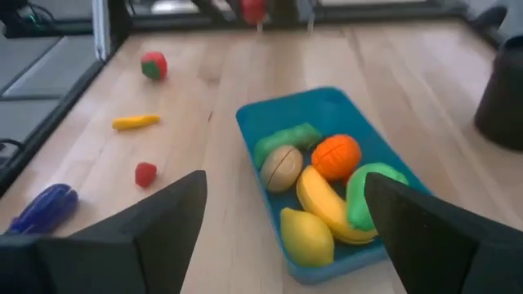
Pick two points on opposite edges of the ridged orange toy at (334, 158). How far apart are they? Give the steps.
Actual span ~ 5.1 cm
Edges: (320, 173), (354, 139)
Span in the image = sqrt((354 - 320)**2 + (173 - 139)**2) = 48 px
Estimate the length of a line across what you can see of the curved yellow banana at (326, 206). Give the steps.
Actual span ~ 8.5 cm
Edges: (299, 178), (363, 243)
Span in the image = sqrt((363 - 299)**2 + (243 - 178)**2) = 91 px
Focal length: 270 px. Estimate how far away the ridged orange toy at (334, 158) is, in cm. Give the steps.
Distance = focal length * actual span / span in the image = 270 * 5.1 / 48 = 28.7 cm
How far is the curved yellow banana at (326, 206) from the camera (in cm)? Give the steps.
Distance = focal length * actual span / span in the image = 270 * 8.5 / 91 = 25.2 cm
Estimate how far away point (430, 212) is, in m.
0.073
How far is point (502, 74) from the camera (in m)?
0.291
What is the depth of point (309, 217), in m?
0.235
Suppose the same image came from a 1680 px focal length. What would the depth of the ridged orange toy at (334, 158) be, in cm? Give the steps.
Distance = focal length * actual span / span in the image = 1680 * 5.1 / 48 = 178.5 cm
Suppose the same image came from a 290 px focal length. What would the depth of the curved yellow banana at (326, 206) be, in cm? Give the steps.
Distance = focal length * actual span / span in the image = 290 * 8.5 / 91 = 27.1 cm
